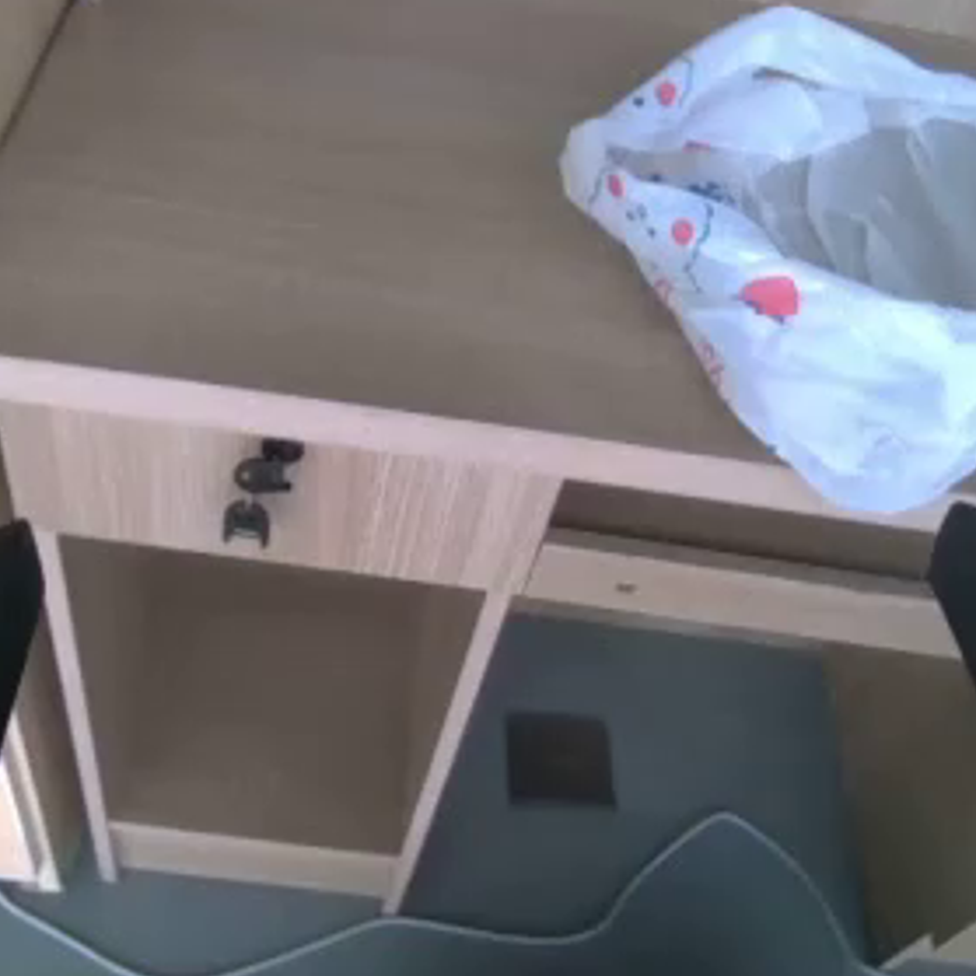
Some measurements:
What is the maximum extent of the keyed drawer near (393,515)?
11.3 inches

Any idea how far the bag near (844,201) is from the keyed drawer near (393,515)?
13.3 inches

